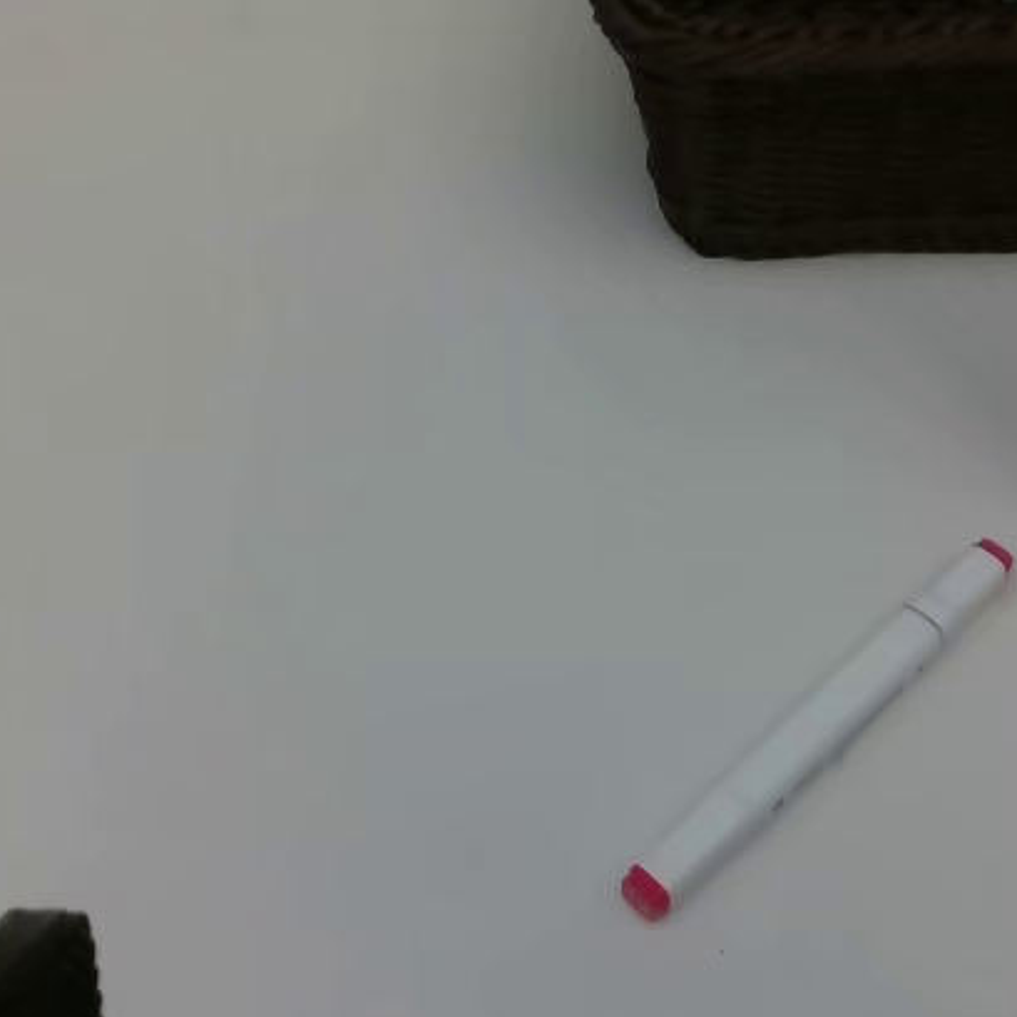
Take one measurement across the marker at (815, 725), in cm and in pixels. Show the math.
Real size ≈ 1.5 cm
Edges: (797, 706), (840, 751)
Size in the image = sqrt((840 - 797)^2 + (751 - 706)^2) = 62 px
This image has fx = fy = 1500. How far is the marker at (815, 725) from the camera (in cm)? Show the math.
Depth = focal length * real size / size in the image = 1500 * 1.5 / 62 = 36.3 cm
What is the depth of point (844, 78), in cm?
43.2
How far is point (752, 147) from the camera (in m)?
0.459
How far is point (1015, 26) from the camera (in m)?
0.409
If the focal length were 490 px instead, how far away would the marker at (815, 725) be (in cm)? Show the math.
Depth = focal length * real size / size in the image = 490 * 1.5 / 62 = 11.9 cm
